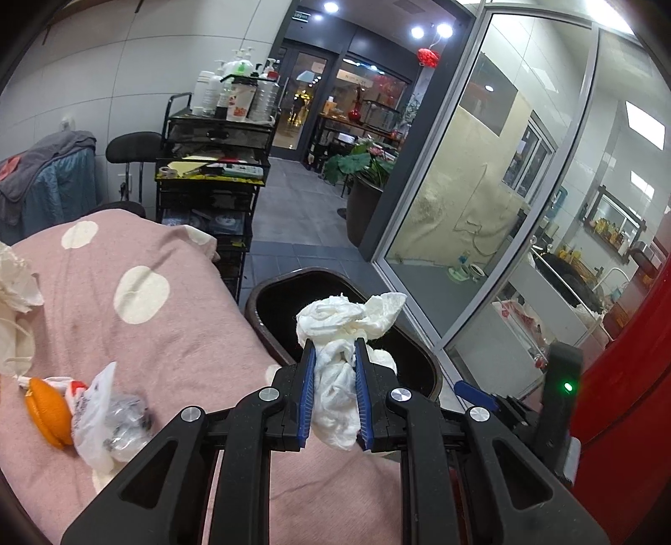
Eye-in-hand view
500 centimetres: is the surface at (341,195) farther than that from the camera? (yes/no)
No.
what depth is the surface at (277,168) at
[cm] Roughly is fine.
Estimated at 346 centimetres.
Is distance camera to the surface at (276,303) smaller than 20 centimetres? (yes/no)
No.
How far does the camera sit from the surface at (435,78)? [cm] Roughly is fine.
It's roughly 113 centimetres from the lens.
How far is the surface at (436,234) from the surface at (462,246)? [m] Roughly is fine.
Approximately 0.41 metres.
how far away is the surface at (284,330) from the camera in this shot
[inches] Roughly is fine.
The camera is 19 inches from the surface at (284,330).
